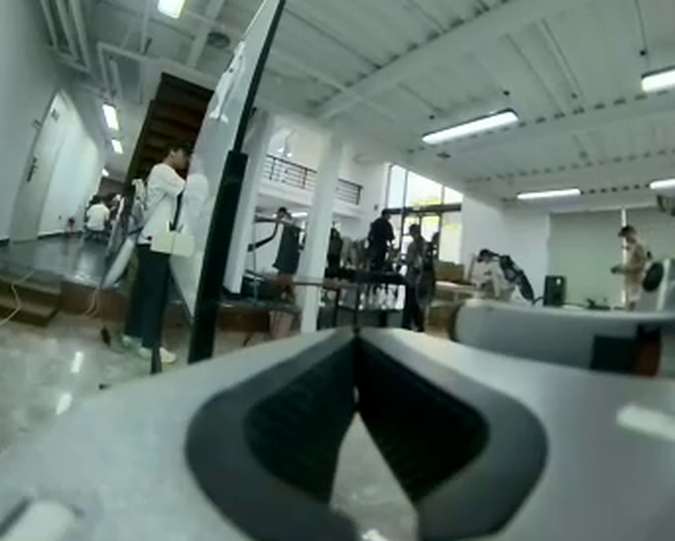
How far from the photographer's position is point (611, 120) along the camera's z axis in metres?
2.157

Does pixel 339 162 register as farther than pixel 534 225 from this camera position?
No

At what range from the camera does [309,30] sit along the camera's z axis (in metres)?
1.925

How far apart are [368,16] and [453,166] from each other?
2940mm

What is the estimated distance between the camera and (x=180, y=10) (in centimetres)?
140.4

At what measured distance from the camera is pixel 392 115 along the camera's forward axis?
310.9 cm

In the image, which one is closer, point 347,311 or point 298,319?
point 298,319

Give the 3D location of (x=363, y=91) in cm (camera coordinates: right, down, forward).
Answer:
(26.0, -177.9, 258.8)

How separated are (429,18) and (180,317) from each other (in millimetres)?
3396

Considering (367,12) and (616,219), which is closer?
(367,12)

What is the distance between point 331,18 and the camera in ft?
5.768

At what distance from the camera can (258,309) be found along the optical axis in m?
3.162

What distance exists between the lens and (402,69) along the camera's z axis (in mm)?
2139

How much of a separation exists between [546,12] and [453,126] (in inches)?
62.04

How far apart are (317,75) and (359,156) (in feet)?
5.567

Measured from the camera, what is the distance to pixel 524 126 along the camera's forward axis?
2.903 m

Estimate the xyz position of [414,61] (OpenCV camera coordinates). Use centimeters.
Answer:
(66.2, -172.1, 202.3)

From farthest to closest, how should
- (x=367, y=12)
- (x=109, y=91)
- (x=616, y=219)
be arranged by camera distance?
1. (x=616, y=219)
2. (x=109, y=91)
3. (x=367, y=12)

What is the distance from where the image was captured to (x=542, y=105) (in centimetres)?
241.3

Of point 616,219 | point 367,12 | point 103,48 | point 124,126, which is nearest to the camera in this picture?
point 367,12

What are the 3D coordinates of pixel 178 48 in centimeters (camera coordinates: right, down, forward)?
(-171.9, -219.3, 227.3)

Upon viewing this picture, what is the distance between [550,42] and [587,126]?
4.620ft

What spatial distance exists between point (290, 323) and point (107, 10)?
12.016ft
